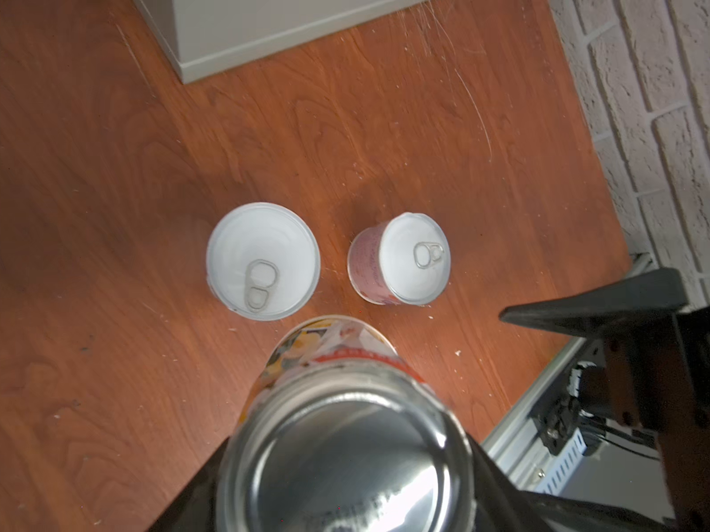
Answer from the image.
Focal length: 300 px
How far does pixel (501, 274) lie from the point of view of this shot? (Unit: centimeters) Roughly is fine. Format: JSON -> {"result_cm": 40}
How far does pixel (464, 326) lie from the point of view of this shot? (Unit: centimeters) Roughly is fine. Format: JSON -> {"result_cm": 36}
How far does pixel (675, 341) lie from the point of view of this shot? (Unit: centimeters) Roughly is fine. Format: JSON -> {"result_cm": 16}
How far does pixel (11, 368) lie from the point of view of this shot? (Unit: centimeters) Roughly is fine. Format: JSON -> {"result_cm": 18}
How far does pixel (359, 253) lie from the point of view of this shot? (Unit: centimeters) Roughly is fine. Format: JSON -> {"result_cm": 28}
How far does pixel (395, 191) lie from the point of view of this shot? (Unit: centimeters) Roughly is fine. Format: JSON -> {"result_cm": 33}
